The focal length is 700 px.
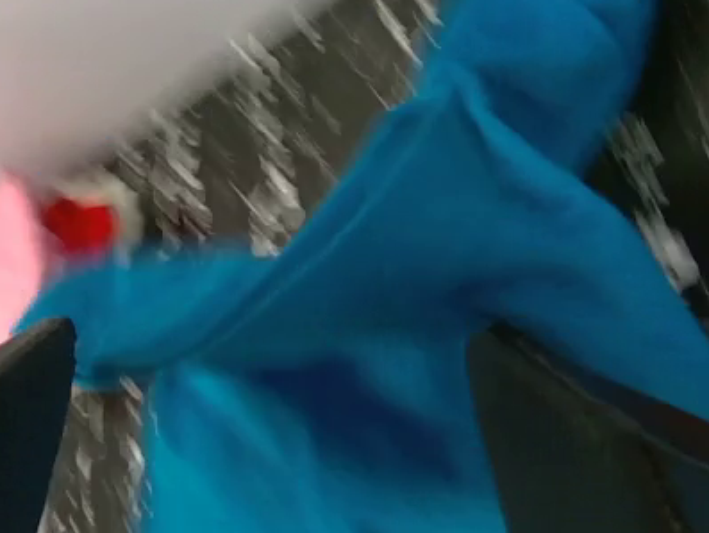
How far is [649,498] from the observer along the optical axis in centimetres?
8.3

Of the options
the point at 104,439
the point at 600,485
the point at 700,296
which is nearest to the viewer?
the point at 600,485

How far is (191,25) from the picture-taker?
0.690m

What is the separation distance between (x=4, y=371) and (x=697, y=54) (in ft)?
1.620

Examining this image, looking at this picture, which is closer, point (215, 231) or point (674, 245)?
point (674, 245)

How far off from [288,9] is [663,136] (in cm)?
38.7

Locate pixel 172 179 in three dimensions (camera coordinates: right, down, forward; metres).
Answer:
(-0.225, -0.107, 0.842)

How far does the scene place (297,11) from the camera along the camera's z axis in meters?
0.707

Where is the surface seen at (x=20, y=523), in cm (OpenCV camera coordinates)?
(-5.7, 4.4, 11.4)

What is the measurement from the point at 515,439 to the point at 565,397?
24 mm

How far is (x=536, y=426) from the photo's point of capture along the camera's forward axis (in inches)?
4.57

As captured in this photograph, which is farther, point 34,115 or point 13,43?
point 34,115

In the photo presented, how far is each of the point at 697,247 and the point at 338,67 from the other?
36.9 cm

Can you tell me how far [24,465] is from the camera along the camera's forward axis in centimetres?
11.5

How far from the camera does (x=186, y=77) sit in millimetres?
779

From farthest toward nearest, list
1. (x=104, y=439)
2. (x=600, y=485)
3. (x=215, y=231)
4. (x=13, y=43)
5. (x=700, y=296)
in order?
1. (x=104, y=439)
2. (x=215, y=231)
3. (x=13, y=43)
4. (x=700, y=296)
5. (x=600, y=485)

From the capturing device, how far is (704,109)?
1.559 feet

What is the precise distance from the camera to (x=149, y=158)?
88.5cm

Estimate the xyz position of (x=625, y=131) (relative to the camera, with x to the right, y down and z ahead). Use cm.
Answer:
(18.7, -9.4, 50.4)

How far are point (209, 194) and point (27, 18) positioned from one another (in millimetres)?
269

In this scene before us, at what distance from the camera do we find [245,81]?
77.5 centimetres

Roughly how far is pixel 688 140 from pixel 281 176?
37.9cm

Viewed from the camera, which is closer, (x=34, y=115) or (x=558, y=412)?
(x=558, y=412)
